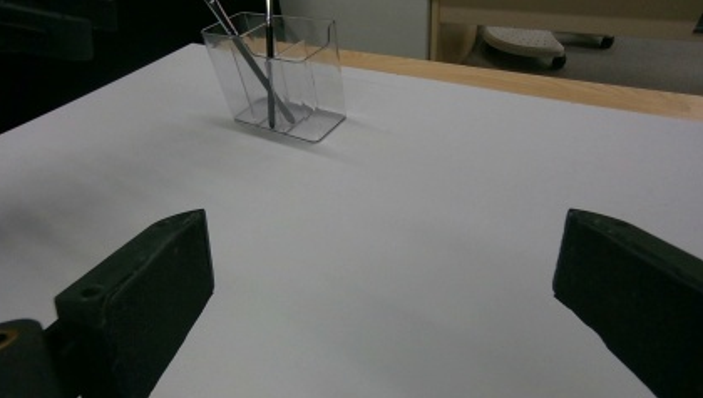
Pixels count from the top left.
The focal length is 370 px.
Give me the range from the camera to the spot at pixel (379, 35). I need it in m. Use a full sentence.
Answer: Looking through the camera, the spot at pixel (379, 35) is about 1.544 m away.
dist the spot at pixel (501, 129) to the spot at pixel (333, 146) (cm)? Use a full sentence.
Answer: The vector from the spot at pixel (501, 129) to the spot at pixel (333, 146) has a length of 16.4 cm.
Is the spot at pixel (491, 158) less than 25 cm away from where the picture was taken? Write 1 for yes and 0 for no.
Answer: 0
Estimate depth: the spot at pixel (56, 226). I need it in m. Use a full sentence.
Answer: Along the camera's viewing axis, the spot at pixel (56, 226) is 0.317 m out.
